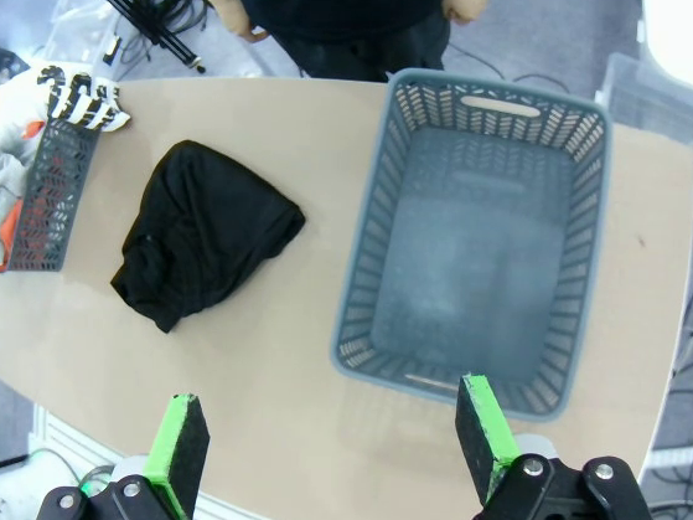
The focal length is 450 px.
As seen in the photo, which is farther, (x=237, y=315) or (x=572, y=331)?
(x=237, y=315)

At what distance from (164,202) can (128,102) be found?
0.24m

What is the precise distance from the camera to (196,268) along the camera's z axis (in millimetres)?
547

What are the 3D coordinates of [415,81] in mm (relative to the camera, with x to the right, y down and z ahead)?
(68, -177, 420)

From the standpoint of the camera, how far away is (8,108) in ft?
1.93

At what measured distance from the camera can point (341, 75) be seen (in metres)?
0.82

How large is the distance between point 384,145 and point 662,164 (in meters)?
0.35

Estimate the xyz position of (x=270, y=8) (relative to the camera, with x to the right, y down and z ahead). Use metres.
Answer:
(-0.121, -0.403, 0.637)

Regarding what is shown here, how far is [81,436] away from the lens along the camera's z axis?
0.80 m

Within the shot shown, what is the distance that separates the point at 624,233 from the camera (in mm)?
461

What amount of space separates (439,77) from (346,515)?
522 mm

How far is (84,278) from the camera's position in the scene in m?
0.65

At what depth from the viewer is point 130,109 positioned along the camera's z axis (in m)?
0.66

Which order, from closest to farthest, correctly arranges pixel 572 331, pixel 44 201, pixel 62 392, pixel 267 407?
pixel 572 331 → pixel 267 407 → pixel 44 201 → pixel 62 392

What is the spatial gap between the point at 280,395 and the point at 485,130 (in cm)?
40.9

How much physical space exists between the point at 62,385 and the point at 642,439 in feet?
2.88

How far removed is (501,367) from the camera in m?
0.48

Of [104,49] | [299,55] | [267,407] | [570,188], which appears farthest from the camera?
[104,49]

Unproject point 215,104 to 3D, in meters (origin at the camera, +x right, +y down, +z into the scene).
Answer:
(-0.192, -0.228, 0.617)

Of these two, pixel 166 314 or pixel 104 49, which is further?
pixel 104 49

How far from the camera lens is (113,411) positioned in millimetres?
616

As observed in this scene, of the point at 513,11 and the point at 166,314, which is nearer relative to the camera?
the point at 166,314

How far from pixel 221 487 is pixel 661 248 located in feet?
2.15
